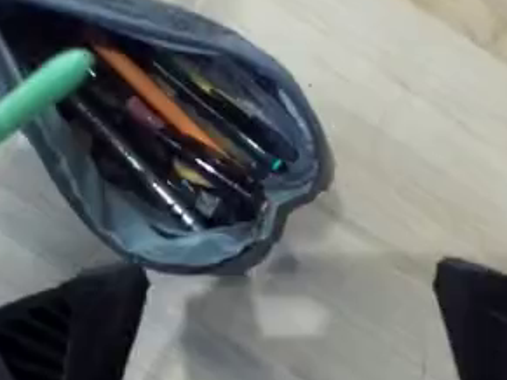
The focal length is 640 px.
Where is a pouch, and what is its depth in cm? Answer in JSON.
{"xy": [227, 234], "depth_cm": 33.9}
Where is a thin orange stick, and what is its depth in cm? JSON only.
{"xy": [157, 103], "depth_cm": 34.3}
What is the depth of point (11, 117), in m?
0.204
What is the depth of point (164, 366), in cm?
38.2
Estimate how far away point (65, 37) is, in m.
0.338
